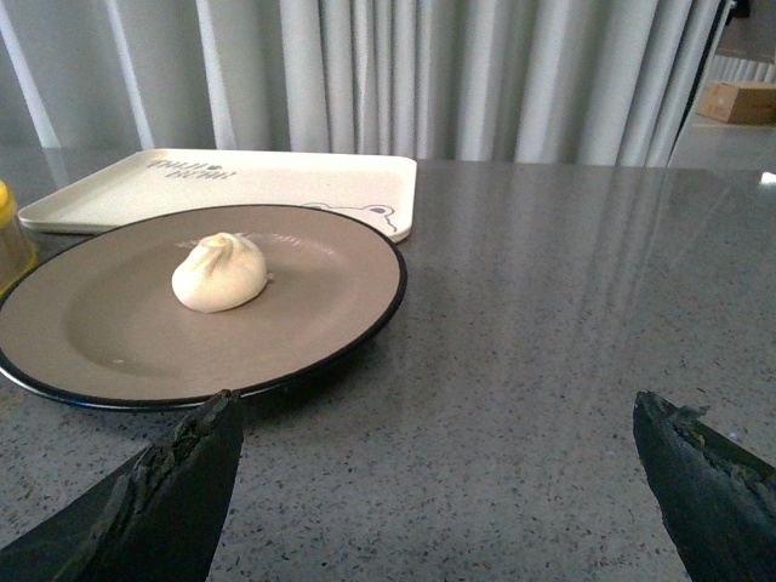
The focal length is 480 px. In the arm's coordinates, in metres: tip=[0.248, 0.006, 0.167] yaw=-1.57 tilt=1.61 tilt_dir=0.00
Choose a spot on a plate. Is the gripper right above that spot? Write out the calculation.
Plate: pixel (98, 332)
Going straight down, the gripper lands: below the image
Error right in the image ≈ -0.175 m
Error up in the image ≈ 0.155 m
Image right, in the arm's axes = (cos(yaw), sin(yaw)) = (cos(-1.57), sin(-1.57)) = (0.001, -1.000)
Image up, in the arm's axes = (-sin(yaw), cos(yaw)) = (1.000, 0.001)
Move = error right * image right + error up * image up = -0.175 * (0.001, -1.000) + 0.155 * (1.000, 0.001) = (0.155, 0.175) m
Goal = tip + move = (0.248, 0.006) + (0.155, 0.175) = (0.403, 0.181) m
Distance to move = sqrt(0.155^2 + 0.175^2) = 0.234 m
Lined up (within 0.02 m)? 0.234 >= 0.02, so no
